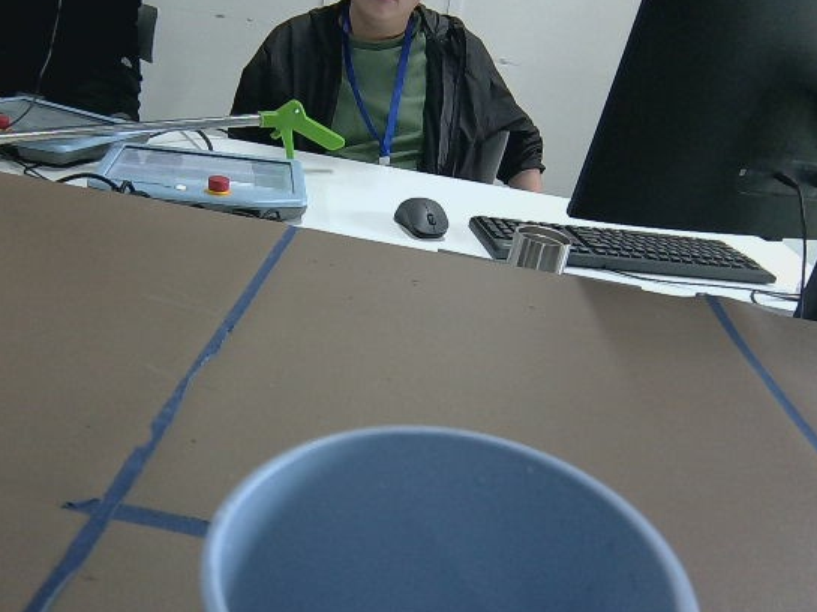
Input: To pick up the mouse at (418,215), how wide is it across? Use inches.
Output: 3.1in
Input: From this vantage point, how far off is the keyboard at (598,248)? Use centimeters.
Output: 101.9cm
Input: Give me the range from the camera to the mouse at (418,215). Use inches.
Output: 40.1in
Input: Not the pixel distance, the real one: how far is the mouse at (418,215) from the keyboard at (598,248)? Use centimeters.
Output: 26.9cm
